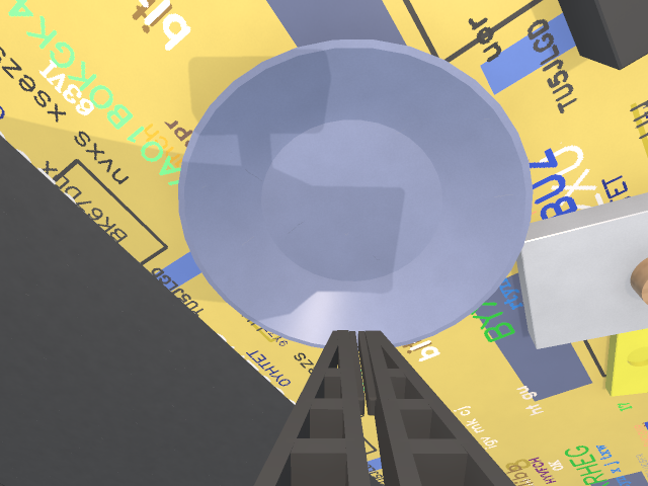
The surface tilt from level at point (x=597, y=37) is 90°.
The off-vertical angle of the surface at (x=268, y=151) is 65°.
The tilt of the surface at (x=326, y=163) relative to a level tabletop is 0°.
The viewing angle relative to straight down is 33°.
